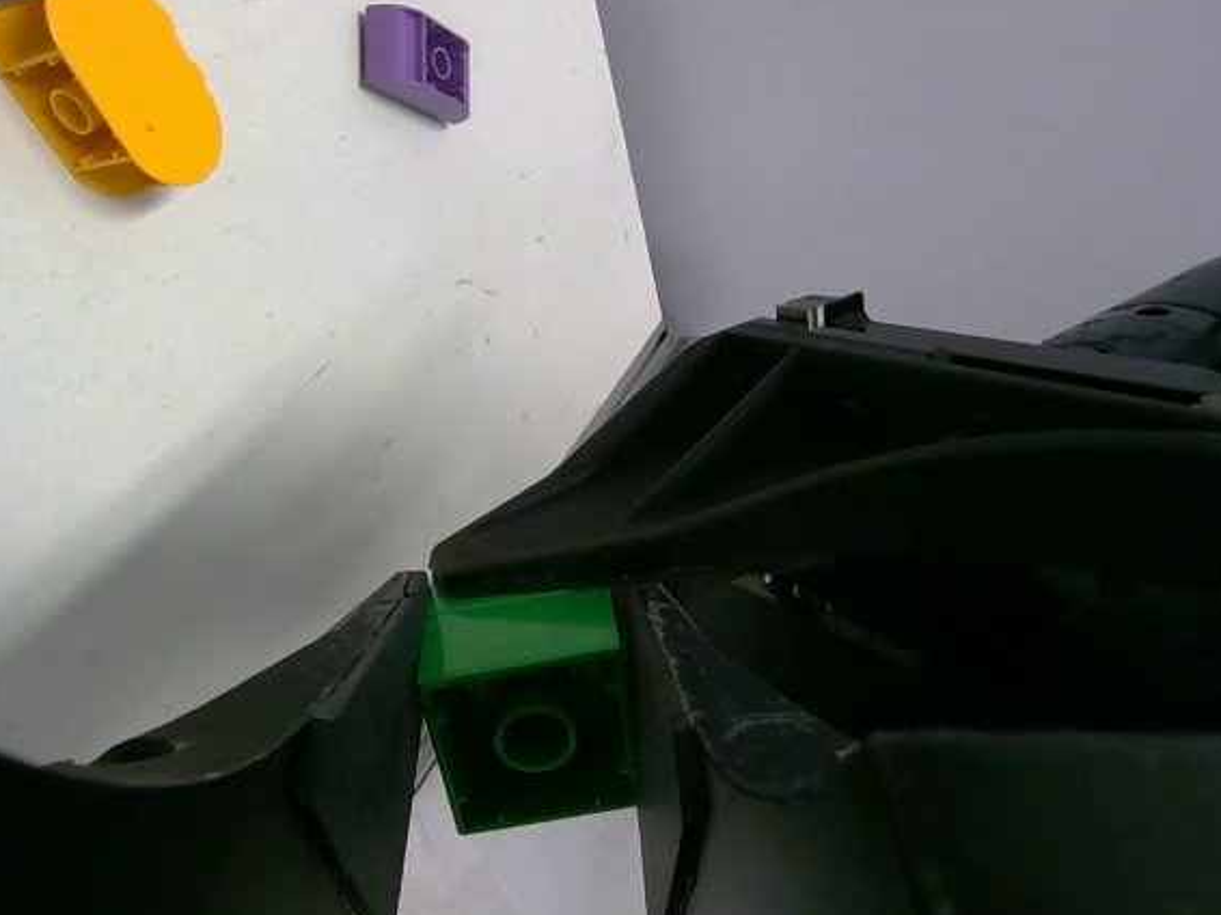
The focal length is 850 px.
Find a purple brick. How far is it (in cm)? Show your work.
Position in the image: (415, 65)
Edges: (361, 34), (468, 84)
Span in pixels = √((468 - 361)² + (84 - 34)²) = 118 px
Actual span ≈ 5.3 cm
Depth = focal length · actual span / span in pixels = 850 · 5.3 / 118 = 38.2 cm
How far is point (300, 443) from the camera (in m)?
0.348
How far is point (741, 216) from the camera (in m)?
0.649
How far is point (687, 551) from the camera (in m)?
0.137
